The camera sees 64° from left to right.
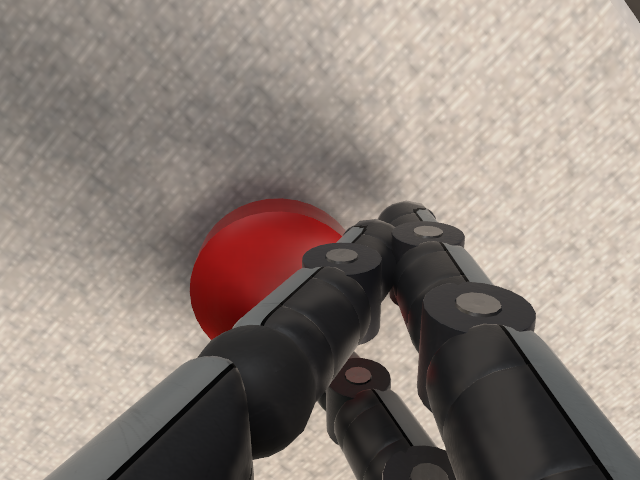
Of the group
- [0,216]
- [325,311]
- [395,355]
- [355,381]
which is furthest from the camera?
[395,355]

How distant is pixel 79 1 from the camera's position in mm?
129

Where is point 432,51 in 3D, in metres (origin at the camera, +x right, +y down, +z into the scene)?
(0.031, -0.052, 0.140)

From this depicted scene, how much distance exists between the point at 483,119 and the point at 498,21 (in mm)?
26

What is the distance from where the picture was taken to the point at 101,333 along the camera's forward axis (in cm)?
16.6

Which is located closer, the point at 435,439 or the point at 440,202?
the point at 440,202

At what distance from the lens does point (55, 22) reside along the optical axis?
0.131 meters

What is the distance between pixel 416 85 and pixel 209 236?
7.3 cm

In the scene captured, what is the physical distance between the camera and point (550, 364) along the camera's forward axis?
68 mm

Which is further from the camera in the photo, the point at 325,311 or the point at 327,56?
the point at 327,56

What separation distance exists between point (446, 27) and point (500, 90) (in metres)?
0.024

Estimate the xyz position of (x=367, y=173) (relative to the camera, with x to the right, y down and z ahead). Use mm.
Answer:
(14, -20, 152)

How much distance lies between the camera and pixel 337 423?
0.388ft

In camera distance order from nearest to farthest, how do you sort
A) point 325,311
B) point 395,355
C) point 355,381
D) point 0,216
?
point 325,311 < point 355,381 < point 0,216 < point 395,355

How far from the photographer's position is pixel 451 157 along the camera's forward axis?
15.2 centimetres

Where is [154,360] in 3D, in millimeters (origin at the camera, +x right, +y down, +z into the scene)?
(-56, 41, 171)

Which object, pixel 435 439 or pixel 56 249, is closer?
pixel 56 249

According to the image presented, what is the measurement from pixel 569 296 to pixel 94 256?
156 millimetres

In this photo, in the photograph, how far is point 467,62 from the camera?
141 millimetres

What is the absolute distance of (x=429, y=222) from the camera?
0.120m

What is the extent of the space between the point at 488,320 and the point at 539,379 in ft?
0.050

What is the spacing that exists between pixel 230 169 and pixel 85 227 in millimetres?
47

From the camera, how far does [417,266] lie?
10.0cm
